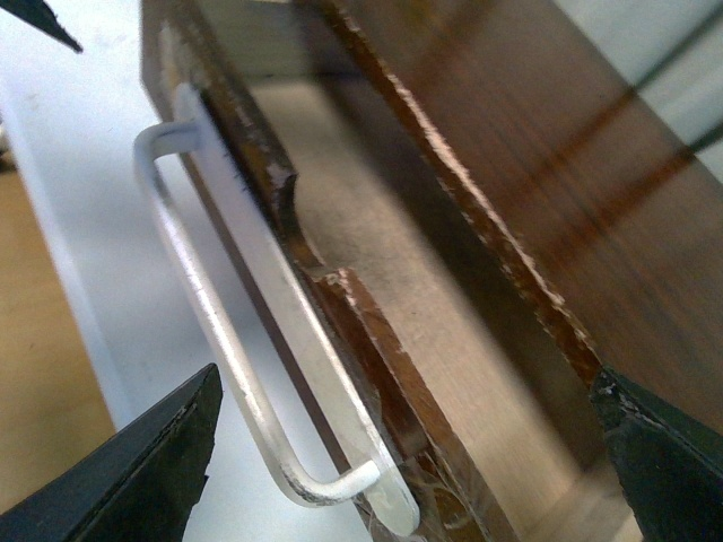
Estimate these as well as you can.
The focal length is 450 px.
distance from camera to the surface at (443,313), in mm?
about 214 mm

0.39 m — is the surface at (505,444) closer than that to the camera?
yep

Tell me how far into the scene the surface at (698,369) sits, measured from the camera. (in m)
about 0.193 m

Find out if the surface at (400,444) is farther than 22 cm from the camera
nope

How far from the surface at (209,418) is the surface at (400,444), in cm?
about 7.6 cm

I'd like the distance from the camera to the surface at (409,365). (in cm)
about 14.7 cm

